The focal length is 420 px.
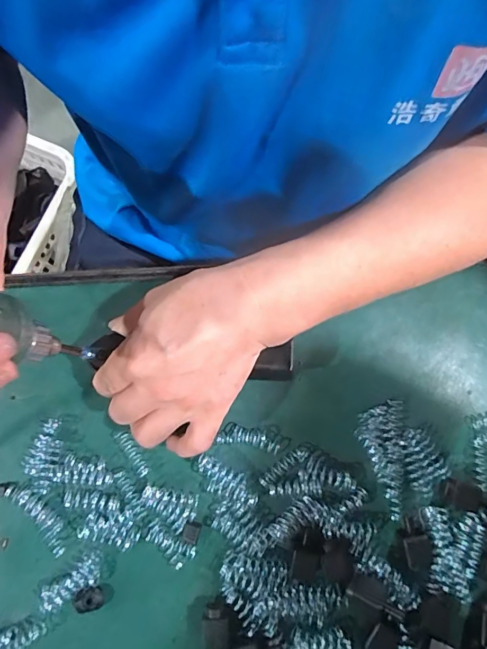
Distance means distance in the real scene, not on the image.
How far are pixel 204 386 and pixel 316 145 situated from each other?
0.159m

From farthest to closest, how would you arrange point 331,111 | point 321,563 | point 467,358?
point 467,358 > point 321,563 > point 331,111

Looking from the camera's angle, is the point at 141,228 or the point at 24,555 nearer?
the point at 24,555

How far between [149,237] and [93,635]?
0.336m

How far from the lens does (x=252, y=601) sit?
300 mm

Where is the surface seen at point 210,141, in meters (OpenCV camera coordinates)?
(-0.020, -0.113, 0.261)

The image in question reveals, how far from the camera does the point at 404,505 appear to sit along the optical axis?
1.047ft

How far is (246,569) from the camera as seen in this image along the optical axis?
0.989ft

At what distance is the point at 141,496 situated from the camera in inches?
12.40

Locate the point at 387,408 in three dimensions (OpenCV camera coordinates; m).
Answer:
(0.112, 0.065, 0.327)

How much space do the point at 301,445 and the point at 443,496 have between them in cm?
11.5

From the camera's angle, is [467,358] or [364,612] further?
[467,358]

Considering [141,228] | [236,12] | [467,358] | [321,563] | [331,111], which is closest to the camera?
[236,12]

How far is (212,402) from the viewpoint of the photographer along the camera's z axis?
10.49 inches

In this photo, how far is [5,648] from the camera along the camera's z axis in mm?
291

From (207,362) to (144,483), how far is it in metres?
0.128

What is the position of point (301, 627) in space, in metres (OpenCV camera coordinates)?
(0.041, 0.214, 0.297)

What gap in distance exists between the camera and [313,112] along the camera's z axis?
227 mm

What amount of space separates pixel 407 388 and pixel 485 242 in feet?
0.437

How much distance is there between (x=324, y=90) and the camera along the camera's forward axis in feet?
0.699

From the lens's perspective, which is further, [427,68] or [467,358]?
[467,358]

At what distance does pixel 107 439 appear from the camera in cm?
32.3
